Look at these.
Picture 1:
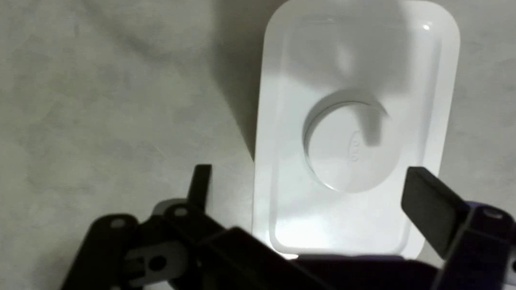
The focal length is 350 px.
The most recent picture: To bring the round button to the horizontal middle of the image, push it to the left.
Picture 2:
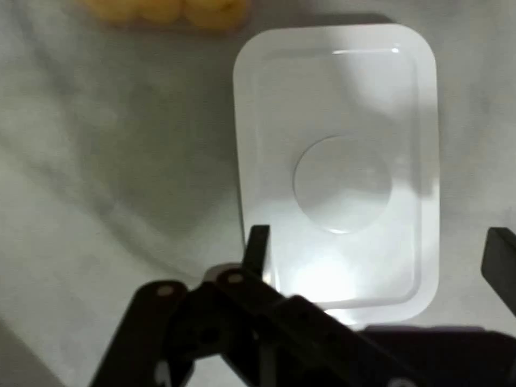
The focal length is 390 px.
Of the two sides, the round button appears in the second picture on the right.
